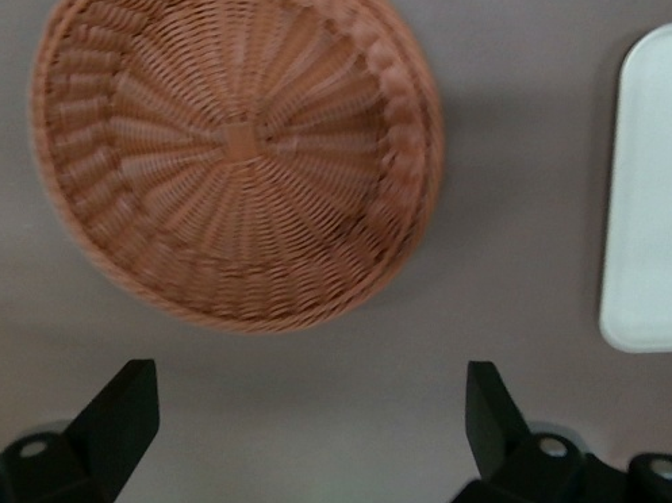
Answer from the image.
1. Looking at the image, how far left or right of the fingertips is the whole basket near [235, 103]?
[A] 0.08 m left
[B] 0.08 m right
[A] 0.08 m left
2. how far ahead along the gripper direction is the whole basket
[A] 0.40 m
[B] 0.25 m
[B] 0.25 m
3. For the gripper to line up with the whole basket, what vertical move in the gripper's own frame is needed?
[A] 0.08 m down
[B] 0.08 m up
[B] 0.08 m up
